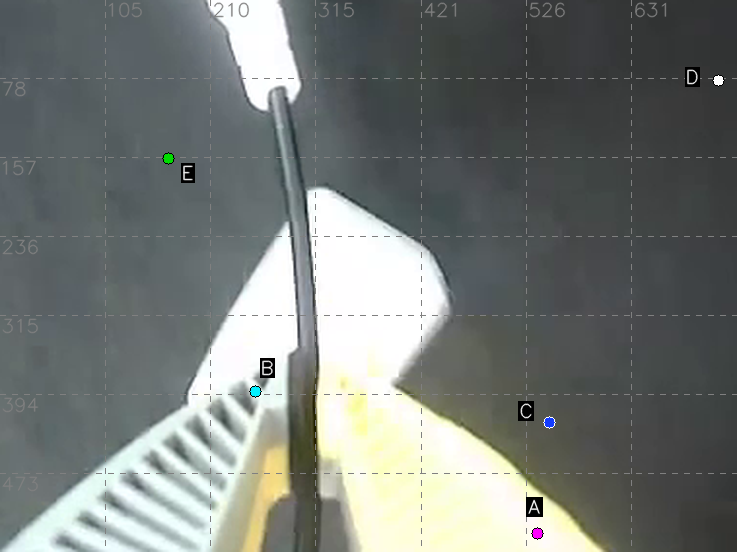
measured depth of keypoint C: 19.4 centimetres
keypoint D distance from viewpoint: 17.1 centimetres
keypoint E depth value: 17.8 centimetres
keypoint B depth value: 11.9 centimetres
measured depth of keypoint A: 9.4 centimetres
